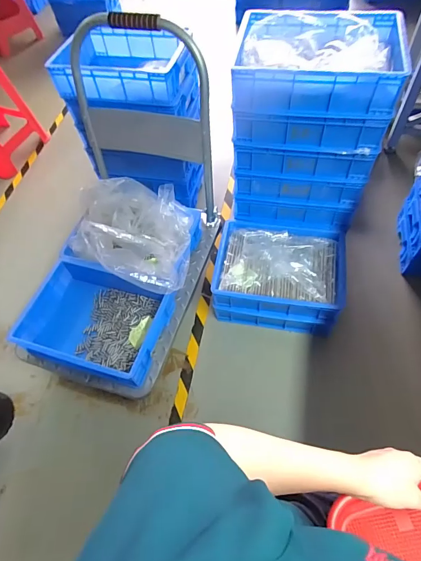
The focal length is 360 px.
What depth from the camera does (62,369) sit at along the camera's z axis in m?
1.095

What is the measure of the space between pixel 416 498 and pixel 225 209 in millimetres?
1294

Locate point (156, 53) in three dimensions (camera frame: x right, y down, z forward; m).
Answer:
(-0.185, -0.786, 1.237)

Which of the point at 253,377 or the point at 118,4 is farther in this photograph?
the point at 118,4

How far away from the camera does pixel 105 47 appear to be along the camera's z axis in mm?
1253

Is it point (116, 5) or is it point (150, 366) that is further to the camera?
point (116, 5)

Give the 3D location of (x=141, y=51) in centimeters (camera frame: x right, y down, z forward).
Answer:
(-24.1, -79.9, 124.9)

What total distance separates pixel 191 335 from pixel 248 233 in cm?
40.6

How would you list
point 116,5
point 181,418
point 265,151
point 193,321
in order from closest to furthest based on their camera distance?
point 265,151 < point 181,418 < point 193,321 < point 116,5

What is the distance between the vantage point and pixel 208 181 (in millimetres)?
1188

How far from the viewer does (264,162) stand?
3.444 feet

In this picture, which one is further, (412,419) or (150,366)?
(150,366)

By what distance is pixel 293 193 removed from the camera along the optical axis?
1.126m

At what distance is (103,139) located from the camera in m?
1.203

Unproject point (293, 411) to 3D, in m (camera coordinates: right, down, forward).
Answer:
(0.254, 0.399, 1.096)

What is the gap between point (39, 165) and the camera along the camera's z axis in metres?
1.813

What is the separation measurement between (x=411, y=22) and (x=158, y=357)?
1.544 meters

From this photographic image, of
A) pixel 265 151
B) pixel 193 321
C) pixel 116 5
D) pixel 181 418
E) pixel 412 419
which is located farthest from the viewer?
pixel 116 5

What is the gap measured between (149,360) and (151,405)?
0.182m

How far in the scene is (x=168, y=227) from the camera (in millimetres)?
1155

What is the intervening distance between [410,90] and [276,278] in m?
0.981

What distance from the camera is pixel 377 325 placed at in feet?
4.535

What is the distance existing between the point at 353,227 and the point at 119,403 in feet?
3.852
